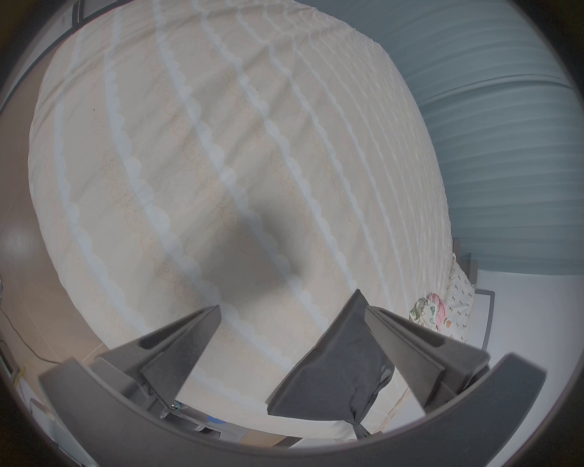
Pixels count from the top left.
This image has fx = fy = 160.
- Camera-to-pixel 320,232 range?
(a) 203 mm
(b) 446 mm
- (a) 203 mm
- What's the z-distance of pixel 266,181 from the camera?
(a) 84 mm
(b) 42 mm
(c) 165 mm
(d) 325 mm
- (c) 165 mm
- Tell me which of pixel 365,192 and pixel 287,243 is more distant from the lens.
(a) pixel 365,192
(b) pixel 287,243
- (a) pixel 365,192
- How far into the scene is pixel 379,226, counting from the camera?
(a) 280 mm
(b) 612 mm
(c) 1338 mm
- (a) 280 mm
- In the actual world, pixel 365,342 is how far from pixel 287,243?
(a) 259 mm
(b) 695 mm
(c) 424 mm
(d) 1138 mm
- (a) 259 mm
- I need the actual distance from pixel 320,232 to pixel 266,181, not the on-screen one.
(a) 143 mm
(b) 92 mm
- (b) 92 mm
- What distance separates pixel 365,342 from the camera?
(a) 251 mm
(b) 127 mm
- (a) 251 mm
